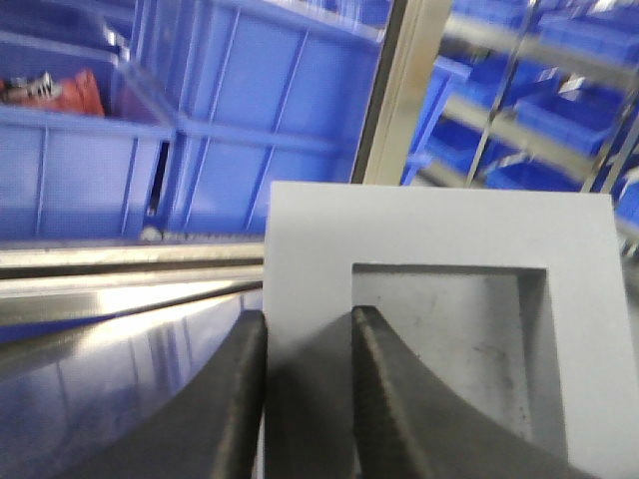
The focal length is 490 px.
Quick one: depth of the point at (329, 285)? A rough figure will do. Don't use digits.
Answer: one hundred nineteen millimetres
Give me the direct distance from the point at (172, 63) to the point at (285, 301). A rough figure will do. Don't use digits.
Answer: six hundred thirty millimetres
Relative to the camera, is the point at (537, 229) nearer than the point at (375, 133)?
Answer: yes
Report the depth value at the point at (172, 63). A rough figure will do. Don't use digits.
Answer: six hundred seventy-four millimetres
How far does the point at (104, 141) lie from the point of view of this shot? A rough figure will do. Don't use digits.
Answer: five hundred eighty-six millimetres
How far is the point at (36, 258) from where the picture was taken? A rough figure will do. Don't use digits.
Answer: five hundred seventy-three millimetres
What's the distance to the point at (285, 301) from the camera position? A rough figure will do. Don't use digits.
Answer: one hundred eighteen millimetres
